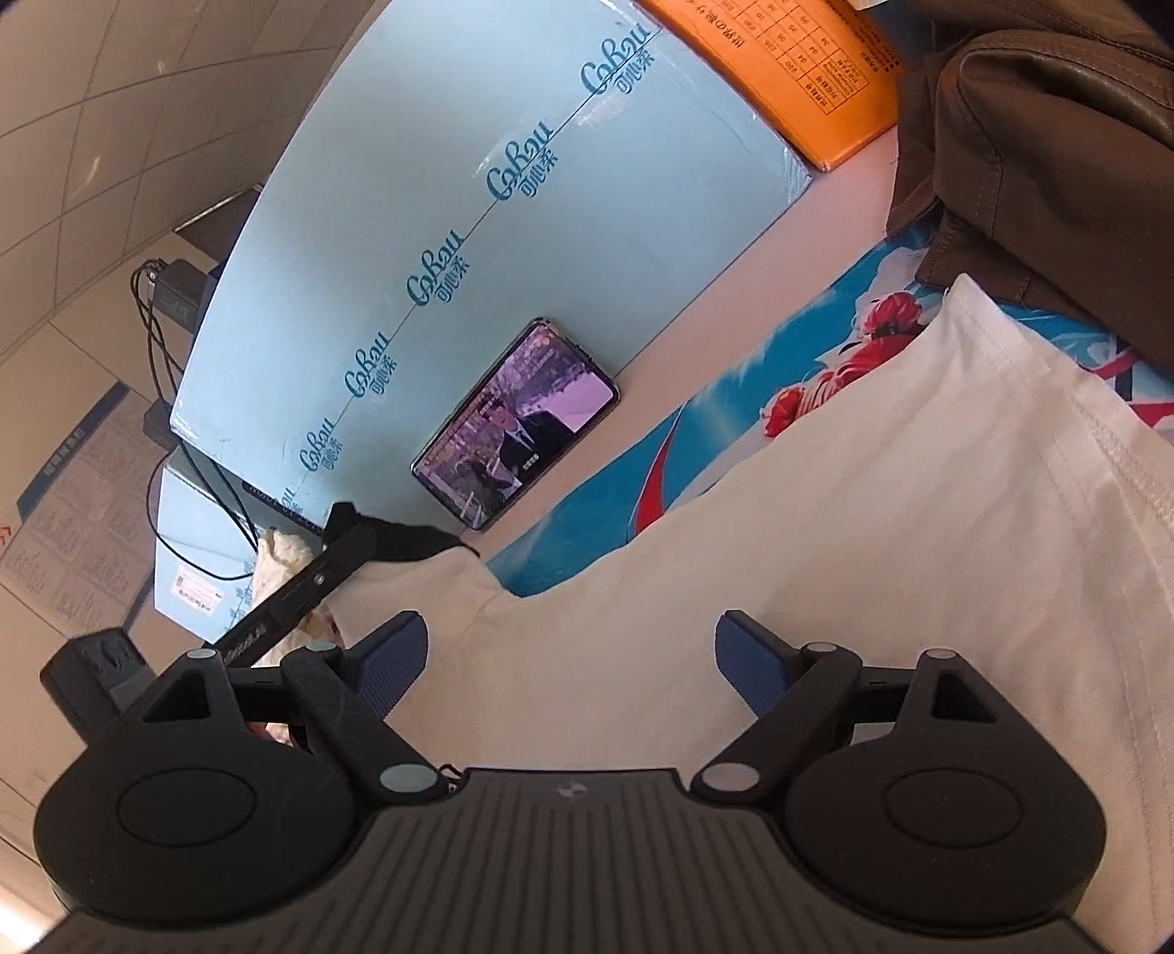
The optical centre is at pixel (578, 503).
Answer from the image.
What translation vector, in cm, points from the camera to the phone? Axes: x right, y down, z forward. [-1.6, -6.4, 36.2]
